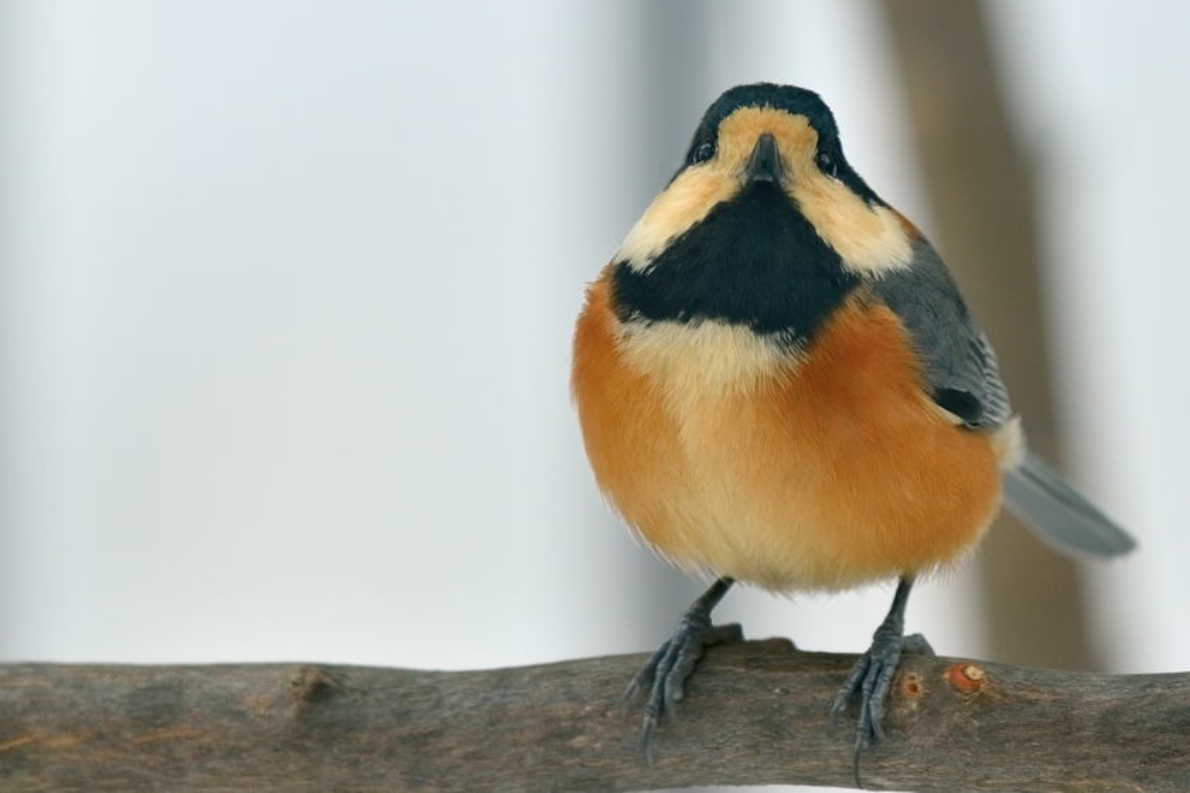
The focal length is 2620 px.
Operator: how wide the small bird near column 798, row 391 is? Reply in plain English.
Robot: The small bird near column 798, row 391 is approximately 5.7 centimetres in width.
